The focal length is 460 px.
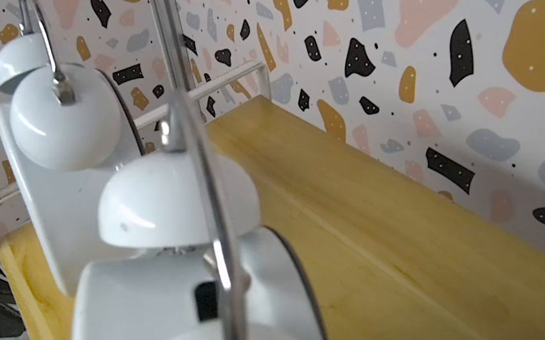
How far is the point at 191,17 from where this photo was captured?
0.761 metres

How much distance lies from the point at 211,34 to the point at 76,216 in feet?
2.007

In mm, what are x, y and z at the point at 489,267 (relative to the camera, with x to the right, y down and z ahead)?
(90, 40, 199)

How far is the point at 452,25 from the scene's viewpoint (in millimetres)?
417

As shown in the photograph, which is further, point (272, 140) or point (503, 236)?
point (272, 140)

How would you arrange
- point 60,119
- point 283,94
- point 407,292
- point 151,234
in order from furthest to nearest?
point 283,94
point 407,292
point 60,119
point 151,234

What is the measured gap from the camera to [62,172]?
15.2cm

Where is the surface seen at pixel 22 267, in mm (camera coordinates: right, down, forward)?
(-137, 49, 232)

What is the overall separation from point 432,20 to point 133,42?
525 mm

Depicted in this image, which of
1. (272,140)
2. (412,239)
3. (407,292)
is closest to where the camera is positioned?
(407,292)

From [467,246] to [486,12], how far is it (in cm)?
24.0

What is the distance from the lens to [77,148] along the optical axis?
0.147 metres

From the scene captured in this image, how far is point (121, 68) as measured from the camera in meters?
0.796

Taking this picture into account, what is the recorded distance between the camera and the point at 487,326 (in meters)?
0.176

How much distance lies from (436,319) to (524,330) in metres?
0.030

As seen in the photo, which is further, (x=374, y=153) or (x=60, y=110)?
(x=374, y=153)

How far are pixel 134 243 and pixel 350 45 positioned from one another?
454 mm

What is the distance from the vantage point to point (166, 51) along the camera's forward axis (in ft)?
2.700

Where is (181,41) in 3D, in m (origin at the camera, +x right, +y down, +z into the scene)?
(-0.162, -0.200, 0.821)

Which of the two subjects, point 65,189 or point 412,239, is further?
point 412,239

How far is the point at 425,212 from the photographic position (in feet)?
0.749

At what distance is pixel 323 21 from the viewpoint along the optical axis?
0.533 metres

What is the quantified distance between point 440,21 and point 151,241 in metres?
0.389
